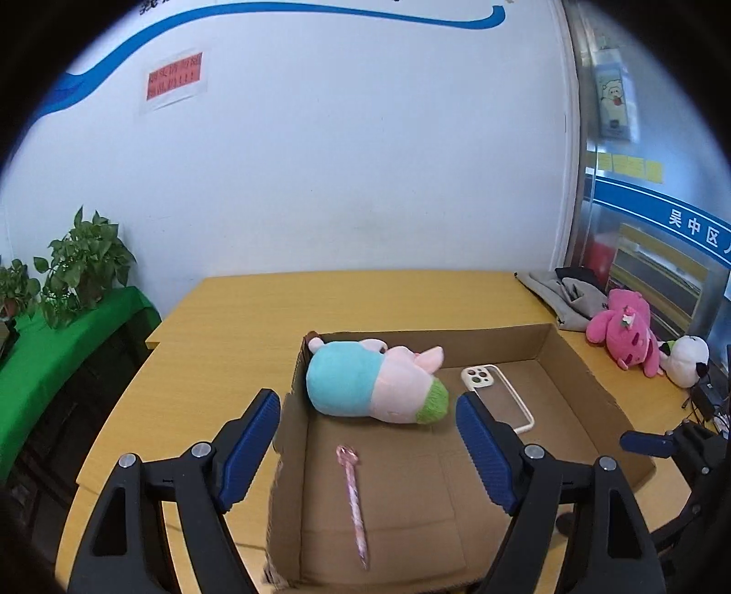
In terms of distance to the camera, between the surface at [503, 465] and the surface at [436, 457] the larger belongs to the surface at [436, 457].
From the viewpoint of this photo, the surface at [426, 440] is 0.344m away.
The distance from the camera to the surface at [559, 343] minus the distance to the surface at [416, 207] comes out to -0.393m.
